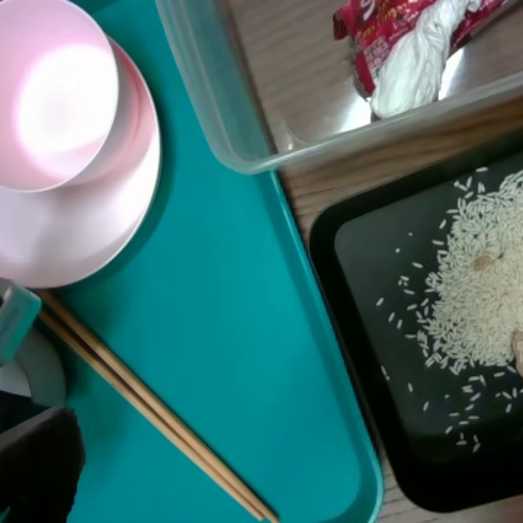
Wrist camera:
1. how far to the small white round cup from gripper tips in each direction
19.1cm to the left, 3.8cm up and 27.8cm forward from the fingertips.
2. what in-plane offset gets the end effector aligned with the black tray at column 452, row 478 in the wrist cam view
I'd say 9.0cm to the right and 17.3cm down.
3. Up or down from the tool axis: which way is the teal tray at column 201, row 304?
For pointing at the teal tray at column 201, row 304, the required vertical shift in gripper coordinates is down.
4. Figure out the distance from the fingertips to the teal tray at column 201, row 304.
I'd put it at 24.1cm.
